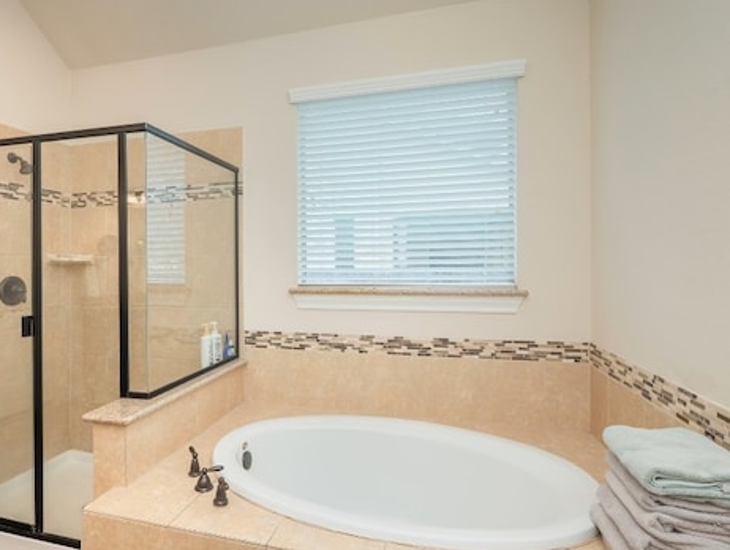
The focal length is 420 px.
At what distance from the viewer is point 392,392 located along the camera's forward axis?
219 centimetres

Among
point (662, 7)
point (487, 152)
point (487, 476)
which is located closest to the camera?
point (662, 7)

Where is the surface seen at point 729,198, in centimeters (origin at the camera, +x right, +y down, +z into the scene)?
(88, -19, 118)

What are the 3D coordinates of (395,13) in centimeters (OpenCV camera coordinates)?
(14, -133, 217)

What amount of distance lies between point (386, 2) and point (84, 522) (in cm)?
250

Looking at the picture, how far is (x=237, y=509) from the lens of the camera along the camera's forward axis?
1.26m

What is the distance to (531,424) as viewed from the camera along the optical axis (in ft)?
6.91

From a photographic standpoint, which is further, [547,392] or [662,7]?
[547,392]

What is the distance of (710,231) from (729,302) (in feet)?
0.65

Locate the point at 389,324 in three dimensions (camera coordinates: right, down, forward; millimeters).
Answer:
(106, 256, 2208)

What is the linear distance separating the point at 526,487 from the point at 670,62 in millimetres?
1514

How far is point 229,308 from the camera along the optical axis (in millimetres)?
2276

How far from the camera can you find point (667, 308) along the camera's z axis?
57.4 inches

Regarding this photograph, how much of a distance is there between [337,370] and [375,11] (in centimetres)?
186

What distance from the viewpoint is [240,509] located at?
1.26 m

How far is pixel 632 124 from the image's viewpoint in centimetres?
167

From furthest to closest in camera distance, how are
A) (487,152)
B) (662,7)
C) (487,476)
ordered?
(487,152) → (487,476) → (662,7)

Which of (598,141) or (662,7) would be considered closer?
(662,7)

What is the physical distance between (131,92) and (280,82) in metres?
0.97

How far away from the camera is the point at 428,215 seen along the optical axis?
217 centimetres

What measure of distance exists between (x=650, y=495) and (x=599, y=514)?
0.78ft

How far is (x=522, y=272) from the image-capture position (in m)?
2.12
